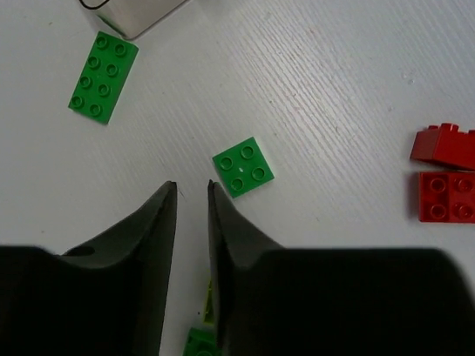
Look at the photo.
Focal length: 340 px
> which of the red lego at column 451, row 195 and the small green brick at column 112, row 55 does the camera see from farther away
the small green brick
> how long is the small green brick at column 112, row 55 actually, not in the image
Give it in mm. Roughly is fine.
61 millimeters
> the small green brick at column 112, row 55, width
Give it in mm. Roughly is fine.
33 millimeters
